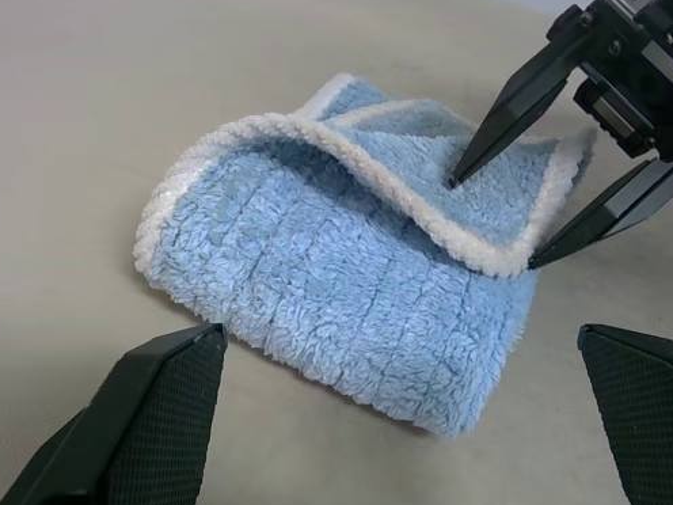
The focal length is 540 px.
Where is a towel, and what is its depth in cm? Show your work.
Position in the image: (310, 228)
Endpoints: (183, 156), (533, 290)
Apparent span = √((533 - 183)² + (290 - 156)²) = 375 px
Real span ≈ 12.3 cm
Depth = focal length · real span / apparent span = 540 · 12.3 / 375 = 17.7 cm
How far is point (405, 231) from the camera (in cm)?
17.8
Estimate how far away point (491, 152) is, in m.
0.190
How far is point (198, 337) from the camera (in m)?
0.091
